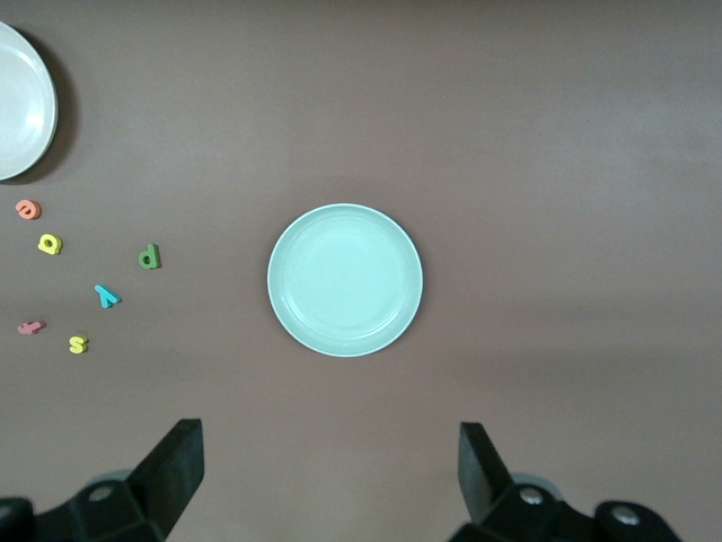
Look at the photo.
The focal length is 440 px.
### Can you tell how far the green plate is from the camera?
57 centimetres

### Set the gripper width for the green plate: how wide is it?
20 centimetres

